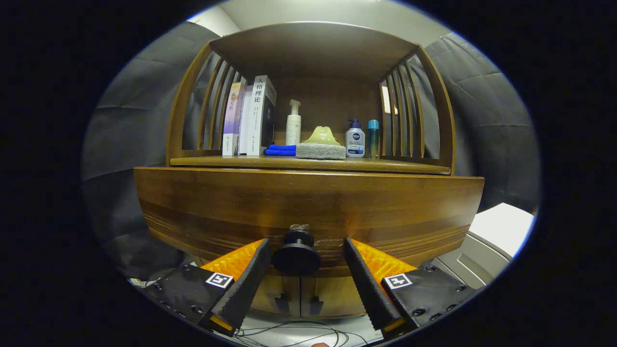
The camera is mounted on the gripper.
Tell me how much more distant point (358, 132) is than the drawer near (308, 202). That's about 31.5 cm.
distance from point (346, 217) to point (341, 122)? They're about 48.8 cm apart.
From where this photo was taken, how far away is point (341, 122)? 53.5 cm from the camera.
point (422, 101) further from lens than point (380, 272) yes
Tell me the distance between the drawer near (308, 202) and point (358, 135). Best guess: 39.4 cm.
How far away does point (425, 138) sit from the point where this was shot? Around 29.9 cm.
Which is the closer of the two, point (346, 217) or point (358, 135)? It looks like point (346, 217) is nearer.
